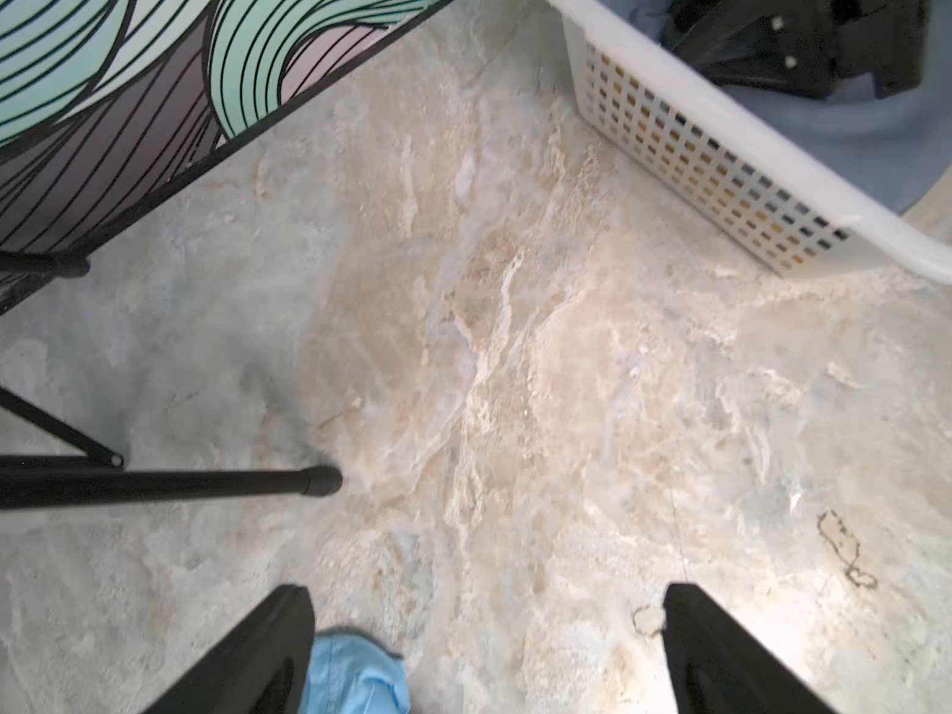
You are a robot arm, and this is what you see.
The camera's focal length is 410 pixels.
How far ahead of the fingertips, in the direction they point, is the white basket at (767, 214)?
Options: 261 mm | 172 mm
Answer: 172 mm
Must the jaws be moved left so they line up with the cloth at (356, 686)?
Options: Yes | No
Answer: Yes
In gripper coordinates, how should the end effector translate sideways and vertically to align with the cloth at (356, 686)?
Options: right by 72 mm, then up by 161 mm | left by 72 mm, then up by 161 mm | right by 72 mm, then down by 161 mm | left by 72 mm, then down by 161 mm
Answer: left by 72 mm, then down by 161 mm
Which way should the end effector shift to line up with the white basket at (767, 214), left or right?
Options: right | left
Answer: right
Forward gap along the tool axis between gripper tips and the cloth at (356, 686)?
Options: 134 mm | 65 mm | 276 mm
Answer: 65 mm
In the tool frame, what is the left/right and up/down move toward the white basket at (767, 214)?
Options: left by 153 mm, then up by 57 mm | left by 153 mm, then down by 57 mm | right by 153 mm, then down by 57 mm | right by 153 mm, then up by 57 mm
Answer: right by 153 mm, then up by 57 mm
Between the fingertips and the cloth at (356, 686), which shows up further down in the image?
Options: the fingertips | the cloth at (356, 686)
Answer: the cloth at (356, 686)
